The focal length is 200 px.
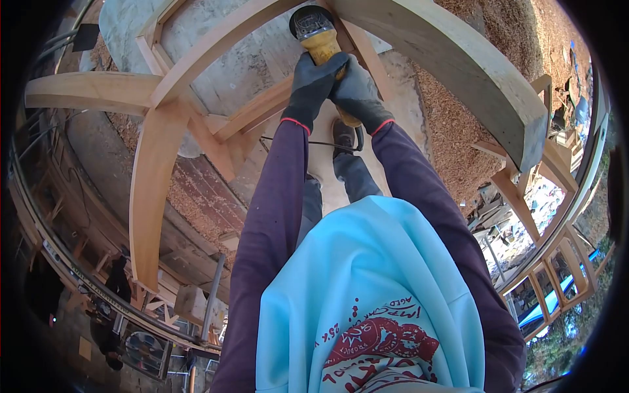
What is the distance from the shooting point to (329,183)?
3.609 ft

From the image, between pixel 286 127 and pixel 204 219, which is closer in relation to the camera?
pixel 286 127

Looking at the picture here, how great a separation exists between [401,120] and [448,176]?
605 mm

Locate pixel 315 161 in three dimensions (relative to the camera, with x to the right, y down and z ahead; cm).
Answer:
(-0.1, -16.8, 104.3)

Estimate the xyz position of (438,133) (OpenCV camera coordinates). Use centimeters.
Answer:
(68.8, -33.9, 94.6)

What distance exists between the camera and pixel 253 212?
0.881 feet

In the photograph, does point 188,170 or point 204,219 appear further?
point 204,219

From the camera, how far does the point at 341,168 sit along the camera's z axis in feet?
2.732

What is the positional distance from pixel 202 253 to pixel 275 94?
144.2cm

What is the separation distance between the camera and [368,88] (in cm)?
30.3

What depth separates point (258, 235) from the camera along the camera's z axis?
0.251 metres

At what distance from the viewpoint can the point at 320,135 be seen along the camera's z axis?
36.80 inches

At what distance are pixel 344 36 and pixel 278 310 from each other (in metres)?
0.486

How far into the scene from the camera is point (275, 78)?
430 millimetres

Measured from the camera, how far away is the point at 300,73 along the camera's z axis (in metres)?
0.291

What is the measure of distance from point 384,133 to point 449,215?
0.531 ft

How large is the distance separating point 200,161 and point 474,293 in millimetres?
1171

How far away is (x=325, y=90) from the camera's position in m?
0.291

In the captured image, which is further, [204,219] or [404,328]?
[204,219]

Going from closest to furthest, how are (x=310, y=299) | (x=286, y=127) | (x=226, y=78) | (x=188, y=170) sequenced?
(x=310, y=299)
(x=286, y=127)
(x=226, y=78)
(x=188, y=170)

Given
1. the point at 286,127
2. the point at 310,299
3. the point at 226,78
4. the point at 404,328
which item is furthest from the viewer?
the point at 226,78

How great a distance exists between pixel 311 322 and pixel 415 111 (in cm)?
98.5

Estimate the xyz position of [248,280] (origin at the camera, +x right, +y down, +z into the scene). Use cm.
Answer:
(-8.6, 11.2, 23.3)
